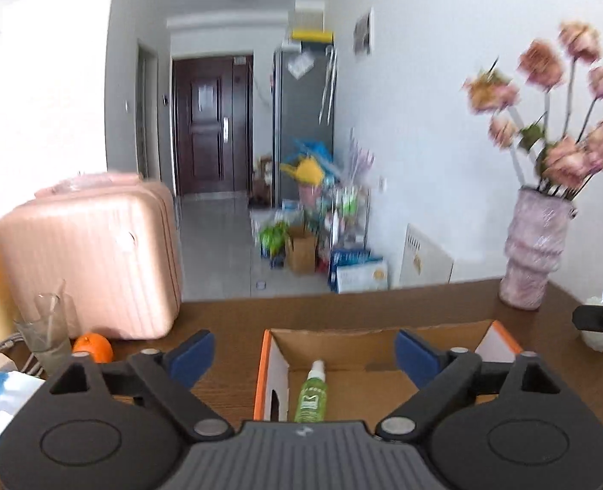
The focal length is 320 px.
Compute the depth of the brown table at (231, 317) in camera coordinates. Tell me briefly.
53.1 centimetres.

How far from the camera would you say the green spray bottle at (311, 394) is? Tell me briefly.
It's roughly 33.8 centimetres from the lens.

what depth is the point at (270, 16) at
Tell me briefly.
Roughly 348.2 centimetres from the viewpoint.

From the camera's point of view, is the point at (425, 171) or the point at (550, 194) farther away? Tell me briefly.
the point at (425, 171)

